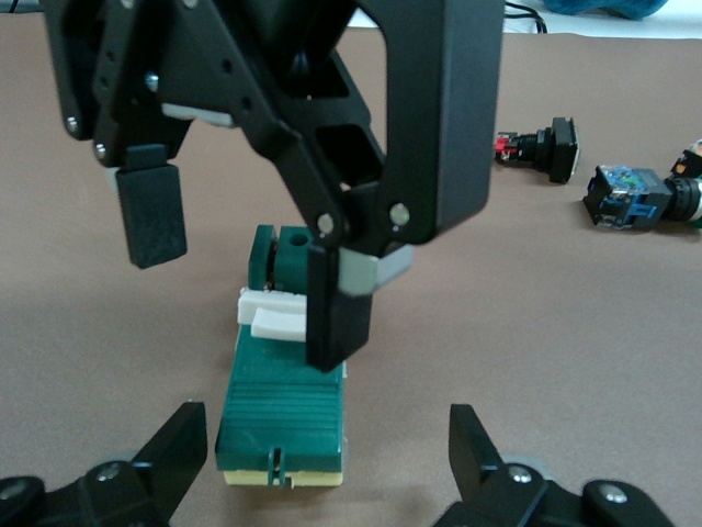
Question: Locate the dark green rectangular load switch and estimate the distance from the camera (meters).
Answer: (283, 408), 0.148m

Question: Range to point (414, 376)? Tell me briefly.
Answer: Maybe 0.198m.

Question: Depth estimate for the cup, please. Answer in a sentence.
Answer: This photo doesn't show any cup.

